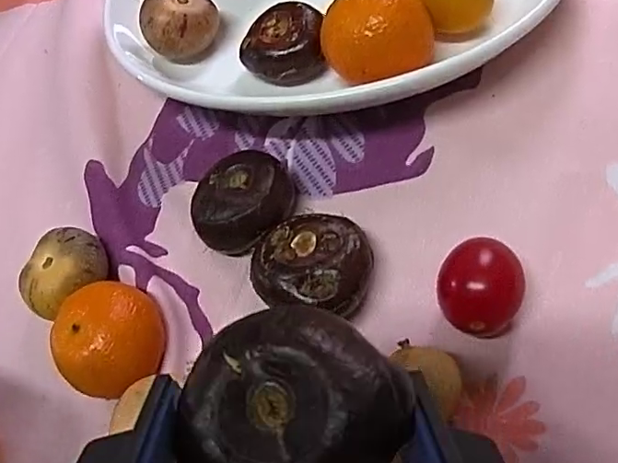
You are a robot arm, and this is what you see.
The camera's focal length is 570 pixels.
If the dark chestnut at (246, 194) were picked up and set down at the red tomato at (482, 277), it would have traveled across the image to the right.
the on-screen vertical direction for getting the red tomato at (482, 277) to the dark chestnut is up
